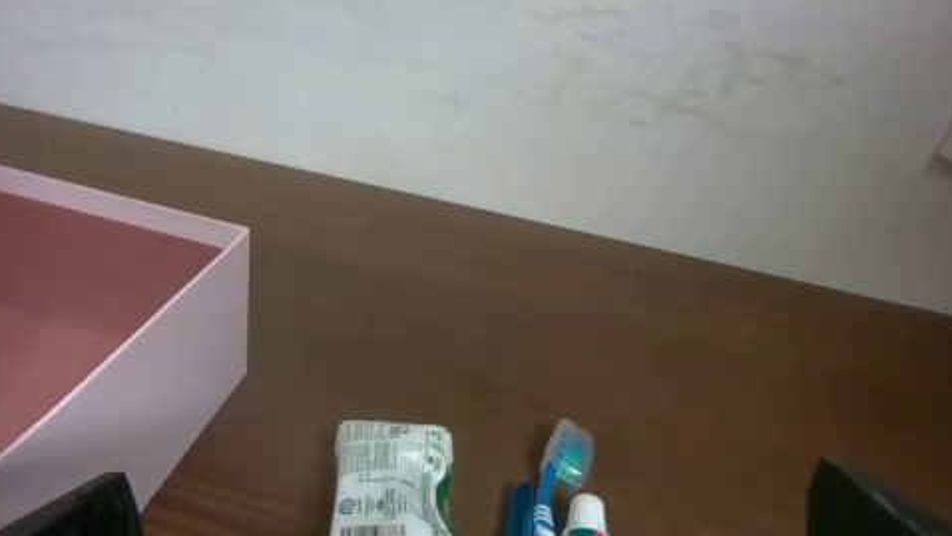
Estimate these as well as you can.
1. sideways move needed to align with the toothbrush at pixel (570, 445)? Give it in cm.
6.3 cm right
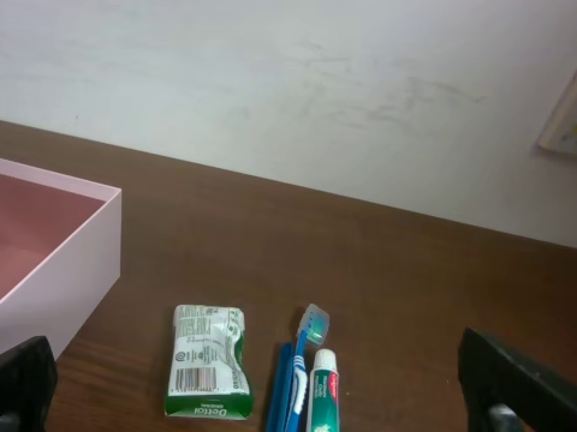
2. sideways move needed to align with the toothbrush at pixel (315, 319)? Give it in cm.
6.3 cm right
